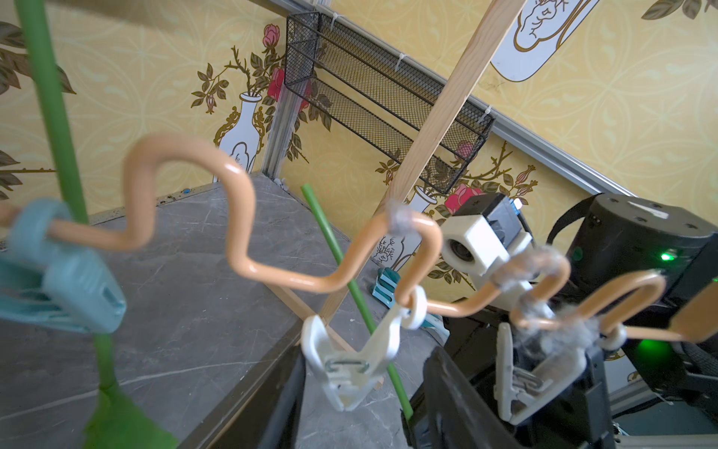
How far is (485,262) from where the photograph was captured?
13.4 centimetres

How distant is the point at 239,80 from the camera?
53.4 centimetres

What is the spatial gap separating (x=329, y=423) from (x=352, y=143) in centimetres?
54.5

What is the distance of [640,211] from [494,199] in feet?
0.382

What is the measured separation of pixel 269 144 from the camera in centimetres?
71.8

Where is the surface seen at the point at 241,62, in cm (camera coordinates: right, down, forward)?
(-24.6, -29.8, 51.3)

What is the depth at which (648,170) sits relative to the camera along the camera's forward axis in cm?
44.1

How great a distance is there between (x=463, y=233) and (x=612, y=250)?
11.9cm

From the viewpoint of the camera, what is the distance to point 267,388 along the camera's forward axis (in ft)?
0.231

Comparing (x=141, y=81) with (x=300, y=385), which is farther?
(x=141, y=81)

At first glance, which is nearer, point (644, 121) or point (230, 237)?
point (230, 237)

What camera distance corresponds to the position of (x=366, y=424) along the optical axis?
373 millimetres

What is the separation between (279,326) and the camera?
42.1 cm

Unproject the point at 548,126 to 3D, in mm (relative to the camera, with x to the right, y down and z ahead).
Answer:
(361, -163, 481)

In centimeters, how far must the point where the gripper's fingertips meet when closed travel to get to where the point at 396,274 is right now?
53.6

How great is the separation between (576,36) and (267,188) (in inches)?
27.75

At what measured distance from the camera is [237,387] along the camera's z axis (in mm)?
335

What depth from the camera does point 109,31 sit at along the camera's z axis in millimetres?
330

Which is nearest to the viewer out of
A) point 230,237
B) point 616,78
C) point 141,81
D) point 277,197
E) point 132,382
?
point 230,237

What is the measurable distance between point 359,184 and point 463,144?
10.74 inches

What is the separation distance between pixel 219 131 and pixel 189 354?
0.425 metres

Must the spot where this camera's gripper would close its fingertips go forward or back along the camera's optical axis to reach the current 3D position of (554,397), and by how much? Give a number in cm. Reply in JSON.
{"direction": "forward", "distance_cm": 4.4}

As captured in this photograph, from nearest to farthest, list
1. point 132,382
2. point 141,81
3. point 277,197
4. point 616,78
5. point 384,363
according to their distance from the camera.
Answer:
point 384,363 → point 132,382 → point 141,81 → point 616,78 → point 277,197

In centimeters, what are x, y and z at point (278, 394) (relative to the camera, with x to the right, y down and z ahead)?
(-2.3, 4.5, 6.8)

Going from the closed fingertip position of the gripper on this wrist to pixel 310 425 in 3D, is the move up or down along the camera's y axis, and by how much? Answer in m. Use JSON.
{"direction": "down", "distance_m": 0.215}

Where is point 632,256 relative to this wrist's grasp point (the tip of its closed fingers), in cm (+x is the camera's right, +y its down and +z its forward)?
(17.4, -2.7, 6.5)

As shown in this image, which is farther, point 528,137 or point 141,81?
point 528,137
